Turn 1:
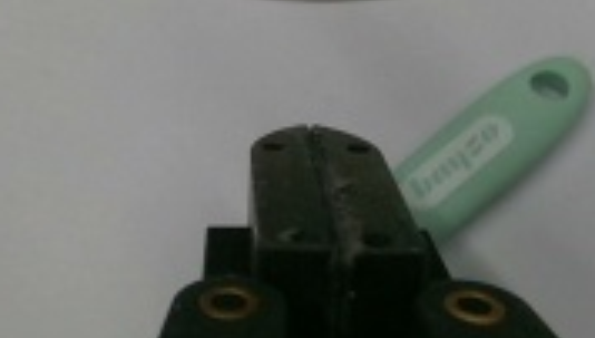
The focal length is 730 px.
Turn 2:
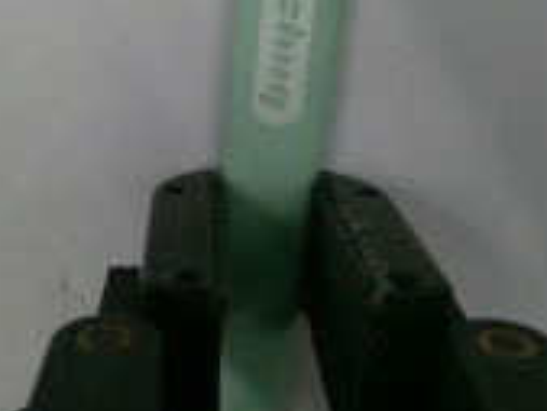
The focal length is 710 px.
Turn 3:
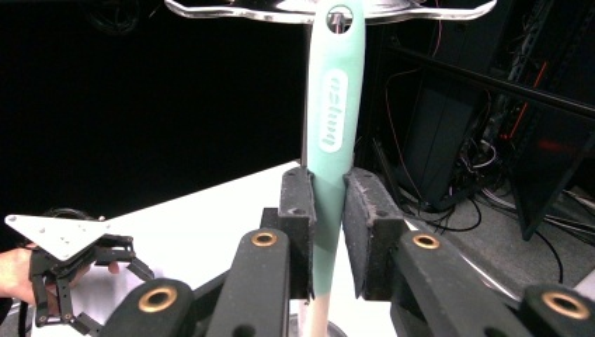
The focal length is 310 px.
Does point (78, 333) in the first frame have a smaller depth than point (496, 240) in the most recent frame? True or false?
true
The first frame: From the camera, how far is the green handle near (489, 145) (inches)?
5.3in
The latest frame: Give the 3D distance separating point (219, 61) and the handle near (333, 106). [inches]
45.0in
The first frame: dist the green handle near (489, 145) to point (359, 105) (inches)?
1.0in
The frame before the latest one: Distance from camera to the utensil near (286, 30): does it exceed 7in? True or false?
false
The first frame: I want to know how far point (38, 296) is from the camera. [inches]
5.0in
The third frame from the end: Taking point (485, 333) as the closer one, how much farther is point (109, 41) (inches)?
3.5in
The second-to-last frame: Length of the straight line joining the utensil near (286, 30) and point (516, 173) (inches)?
1.7in
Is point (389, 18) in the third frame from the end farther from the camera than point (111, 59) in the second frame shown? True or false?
true
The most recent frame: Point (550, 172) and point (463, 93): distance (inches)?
16.9in
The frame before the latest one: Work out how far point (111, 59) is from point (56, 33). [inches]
0.4in
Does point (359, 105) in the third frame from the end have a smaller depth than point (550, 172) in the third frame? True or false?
true
